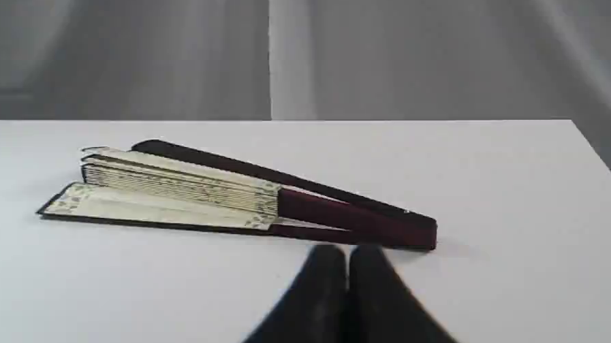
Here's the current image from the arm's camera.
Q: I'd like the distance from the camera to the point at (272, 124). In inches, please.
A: approximately 27.0 inches
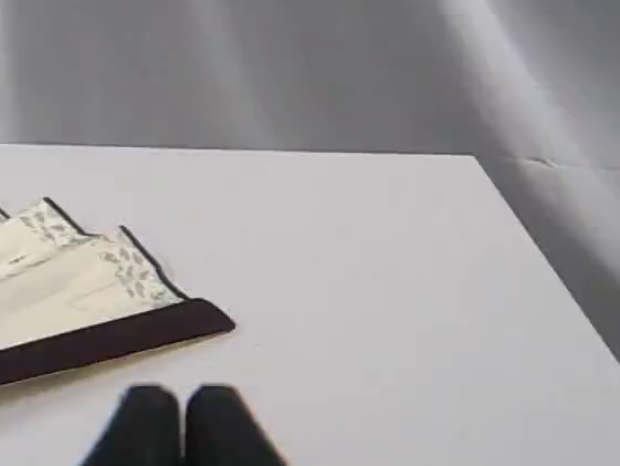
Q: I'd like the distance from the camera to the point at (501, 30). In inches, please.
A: approximately 54.2 inches
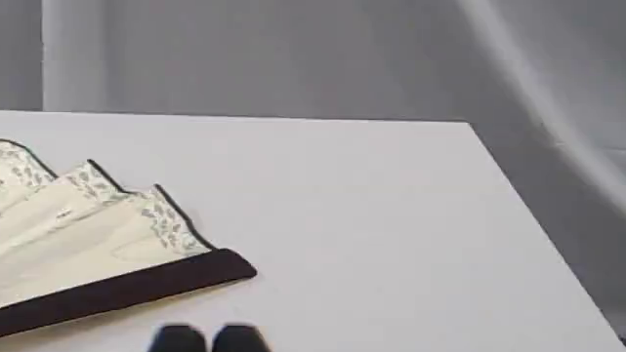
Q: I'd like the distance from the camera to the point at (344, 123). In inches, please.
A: approximately 27.4 inches
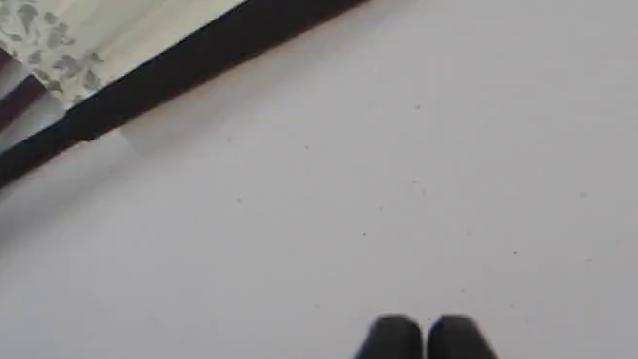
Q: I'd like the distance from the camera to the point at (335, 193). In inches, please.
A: approximately 13.0 inches
